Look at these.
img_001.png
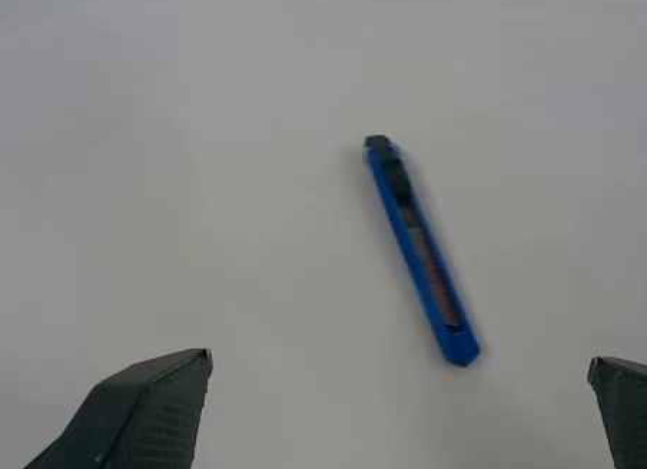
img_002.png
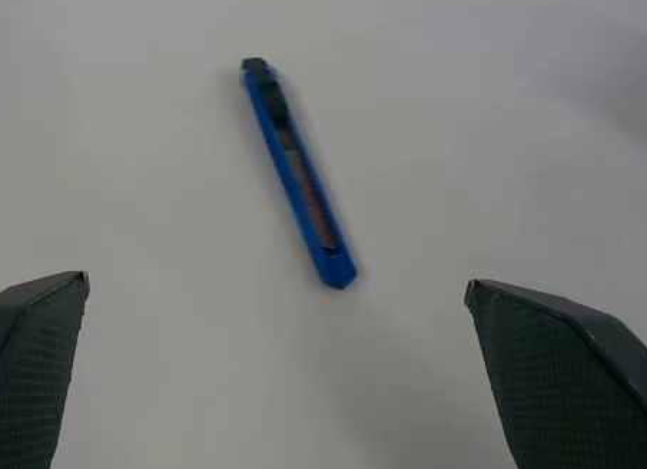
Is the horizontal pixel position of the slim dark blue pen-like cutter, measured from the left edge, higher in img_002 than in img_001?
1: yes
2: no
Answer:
2
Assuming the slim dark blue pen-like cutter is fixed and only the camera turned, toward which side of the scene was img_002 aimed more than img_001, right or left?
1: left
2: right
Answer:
2
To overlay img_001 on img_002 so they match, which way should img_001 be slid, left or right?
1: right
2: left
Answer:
2
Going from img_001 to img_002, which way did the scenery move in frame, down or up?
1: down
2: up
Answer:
2
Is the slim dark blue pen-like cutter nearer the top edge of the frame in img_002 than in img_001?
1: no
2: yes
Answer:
2
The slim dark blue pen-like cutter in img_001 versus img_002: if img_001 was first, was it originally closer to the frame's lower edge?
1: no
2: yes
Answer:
2
